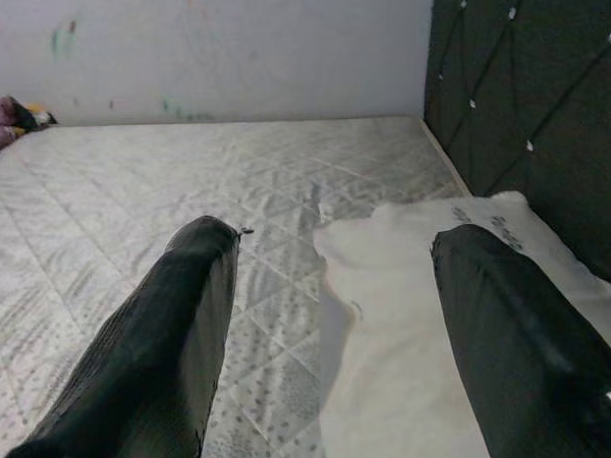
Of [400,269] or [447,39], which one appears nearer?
[400,269]

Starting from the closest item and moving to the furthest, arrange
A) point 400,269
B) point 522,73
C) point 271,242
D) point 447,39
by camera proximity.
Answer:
point 400,269 < point 522,73 < point 271,242 < point 447,39

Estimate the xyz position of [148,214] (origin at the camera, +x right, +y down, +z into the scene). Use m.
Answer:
(-0.331, -0.031, 0.867)

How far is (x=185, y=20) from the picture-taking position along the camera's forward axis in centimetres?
120.9

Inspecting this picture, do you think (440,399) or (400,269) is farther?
(400,269)

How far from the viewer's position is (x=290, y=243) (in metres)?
0.758

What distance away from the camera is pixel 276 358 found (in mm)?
548

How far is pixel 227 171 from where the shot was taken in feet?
3.367

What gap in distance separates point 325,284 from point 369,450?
0.222 meters

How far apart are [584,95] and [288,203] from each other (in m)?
0.548

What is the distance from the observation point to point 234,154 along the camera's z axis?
1.111 metres

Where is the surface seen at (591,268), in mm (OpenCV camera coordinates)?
(336, 46, 489)

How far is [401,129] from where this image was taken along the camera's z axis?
1.190 meters

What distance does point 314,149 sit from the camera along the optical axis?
1117 mm

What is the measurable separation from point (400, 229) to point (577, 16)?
33.4 centimetres

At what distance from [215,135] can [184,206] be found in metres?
0.419

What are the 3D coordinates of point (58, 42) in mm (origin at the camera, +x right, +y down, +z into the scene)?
(-770, -583, 1271)

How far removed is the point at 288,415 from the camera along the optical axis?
0.480m

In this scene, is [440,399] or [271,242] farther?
[271,242]

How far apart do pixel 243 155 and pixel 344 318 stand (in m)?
0.752

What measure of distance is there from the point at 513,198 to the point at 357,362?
0.355m

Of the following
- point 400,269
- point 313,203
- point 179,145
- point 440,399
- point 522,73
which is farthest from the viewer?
point 179,145

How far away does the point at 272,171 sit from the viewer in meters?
1.014
